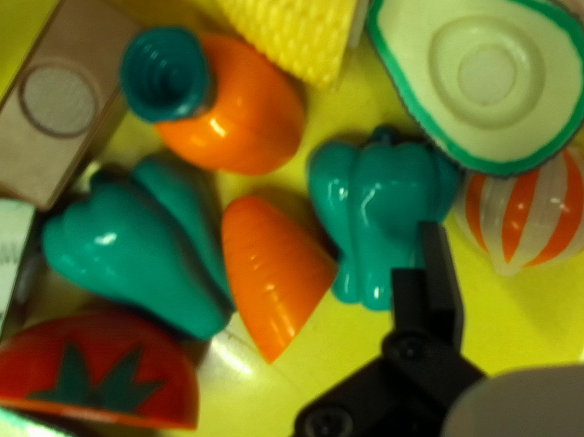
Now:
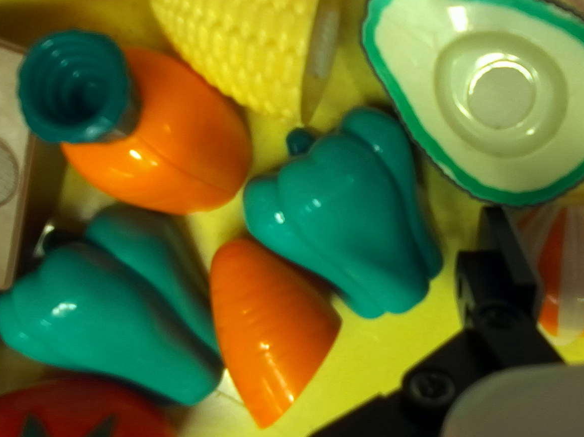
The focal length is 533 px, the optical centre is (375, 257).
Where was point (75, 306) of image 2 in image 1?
[116, 236]
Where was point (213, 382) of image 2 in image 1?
[223, 322]
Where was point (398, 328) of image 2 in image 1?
hidden
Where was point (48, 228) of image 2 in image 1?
[92, 167]
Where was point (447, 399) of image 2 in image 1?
on the gripper
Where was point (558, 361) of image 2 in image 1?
on the gripper
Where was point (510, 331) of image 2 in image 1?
on the gripper
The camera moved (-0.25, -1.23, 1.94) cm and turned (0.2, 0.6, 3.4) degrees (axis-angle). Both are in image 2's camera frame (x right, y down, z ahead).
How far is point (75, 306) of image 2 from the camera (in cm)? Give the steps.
Same point in image 1: (116, 236)
Lens distortion: small
With the camera's turn undone = (116, 236) rotated by (-0.2, -0.6, -3.4) degrees = (108, 253)
Disparity in y = 253 - 306 = -53 px
Pixels from centre = 253 - 257 = -4 px
Depth = (focal length × move down - pixels from centre × move ahead) / disparity = (533 × (-1.23) - (-4) × 1.94) / (-53) = (-655.59 - (-7.76)) / (-53) = -647.83 / (-53) = 12.2 cm
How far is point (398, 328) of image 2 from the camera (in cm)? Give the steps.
Same point in image 1: hidden, so can't triangulate
Depth by eye ≈ 17.1 cm
